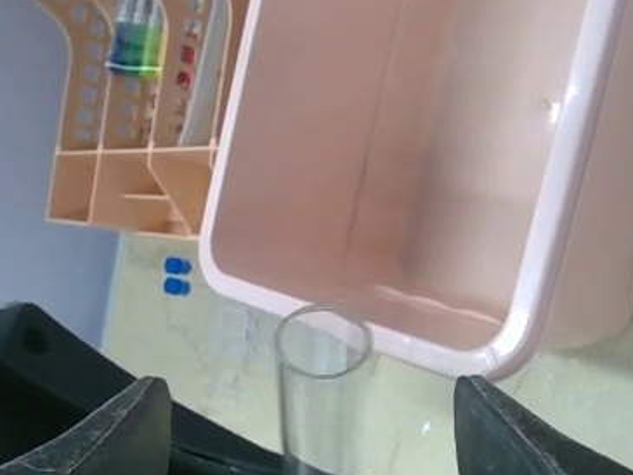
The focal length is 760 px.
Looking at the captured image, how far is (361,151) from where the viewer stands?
18.45 inches

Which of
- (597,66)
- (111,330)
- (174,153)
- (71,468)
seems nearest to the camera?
(71,468)

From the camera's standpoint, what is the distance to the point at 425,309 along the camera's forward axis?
1.433ft

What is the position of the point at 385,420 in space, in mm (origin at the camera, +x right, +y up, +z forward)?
(46, -123, 495)

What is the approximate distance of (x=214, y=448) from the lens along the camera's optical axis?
0.671 ft

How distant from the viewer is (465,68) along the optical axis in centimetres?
49.2

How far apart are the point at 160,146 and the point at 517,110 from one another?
0.27 m

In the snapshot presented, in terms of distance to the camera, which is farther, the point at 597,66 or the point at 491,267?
the point at 491,267

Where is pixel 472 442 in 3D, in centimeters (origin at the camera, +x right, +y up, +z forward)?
(2.7, -3.6, 12.9)

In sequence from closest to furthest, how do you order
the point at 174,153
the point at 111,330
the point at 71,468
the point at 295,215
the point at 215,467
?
the point at 71,468, the point at 215,467, the point at 295,215, the point at 174,153, the point at 111,330

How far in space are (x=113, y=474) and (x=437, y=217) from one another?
403 millimetres

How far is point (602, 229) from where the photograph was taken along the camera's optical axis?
1.051 ft

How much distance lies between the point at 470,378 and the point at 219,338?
0.51 metres

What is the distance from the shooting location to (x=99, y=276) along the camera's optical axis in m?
0.81

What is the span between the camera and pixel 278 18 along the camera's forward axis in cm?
42.4

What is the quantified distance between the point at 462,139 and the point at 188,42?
0.24 m

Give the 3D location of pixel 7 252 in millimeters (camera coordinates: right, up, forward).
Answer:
(-307, -15, 750)

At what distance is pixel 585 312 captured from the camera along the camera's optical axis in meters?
0.33

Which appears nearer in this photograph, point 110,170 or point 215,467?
point 215,467

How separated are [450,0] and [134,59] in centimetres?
27.3

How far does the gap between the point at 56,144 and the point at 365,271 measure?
361 millimetres

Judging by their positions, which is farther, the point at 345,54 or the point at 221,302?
the point at 221,302

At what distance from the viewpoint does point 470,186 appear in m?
0.47
